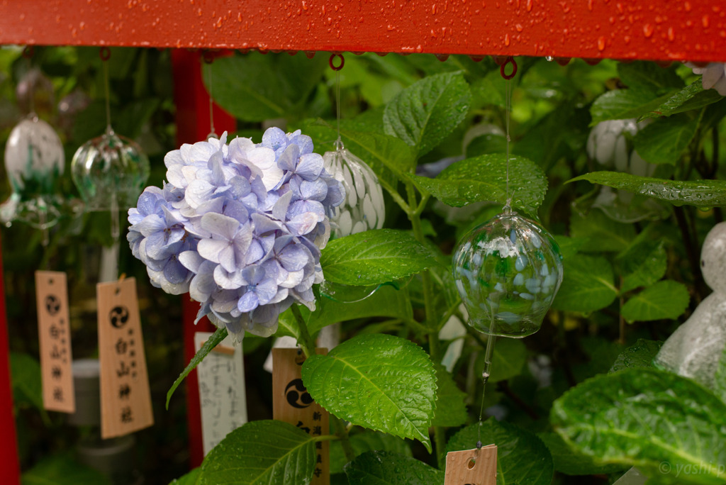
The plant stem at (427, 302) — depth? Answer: about 30.5 inches
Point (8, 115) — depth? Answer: about 52.0 inches
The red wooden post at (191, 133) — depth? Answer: about 42.8 inches
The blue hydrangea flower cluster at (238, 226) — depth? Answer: about 23.2 inches
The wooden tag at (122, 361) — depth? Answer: about 38.8 inches
